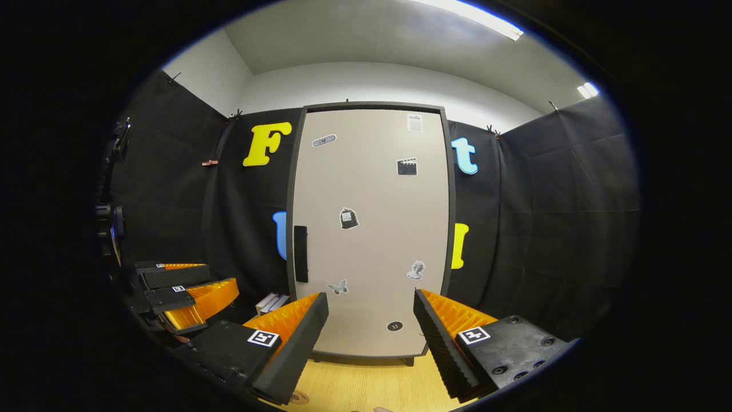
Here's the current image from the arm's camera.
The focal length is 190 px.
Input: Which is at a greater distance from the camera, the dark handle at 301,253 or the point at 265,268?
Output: The point at 265,268
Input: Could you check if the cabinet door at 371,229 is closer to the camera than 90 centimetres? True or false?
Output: True
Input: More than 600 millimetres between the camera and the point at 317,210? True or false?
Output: False
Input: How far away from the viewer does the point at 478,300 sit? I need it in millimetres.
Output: 806 millimetres
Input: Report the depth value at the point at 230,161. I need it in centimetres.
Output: 79.9 centimetres
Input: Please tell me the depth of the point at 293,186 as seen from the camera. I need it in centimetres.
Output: 40.0 centimetres
